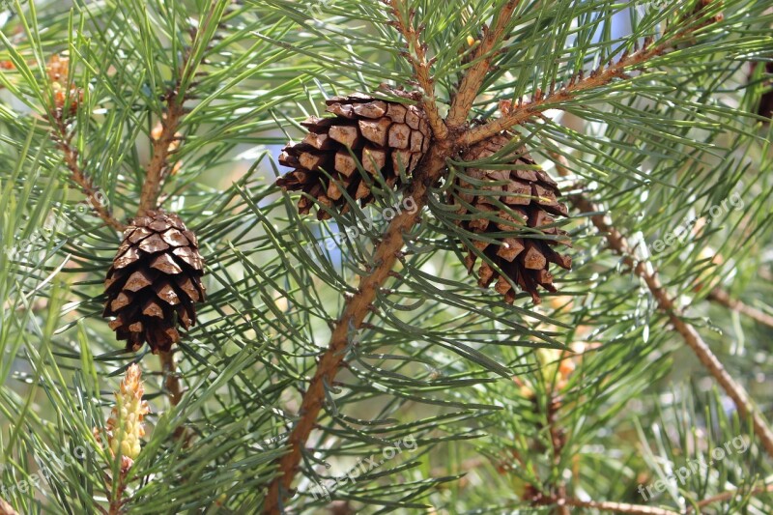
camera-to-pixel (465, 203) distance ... 31.7 cm
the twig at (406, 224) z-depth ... 33.8 cm
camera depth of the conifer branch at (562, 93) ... 32.2 cm
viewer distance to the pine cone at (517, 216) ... 30.3 cm
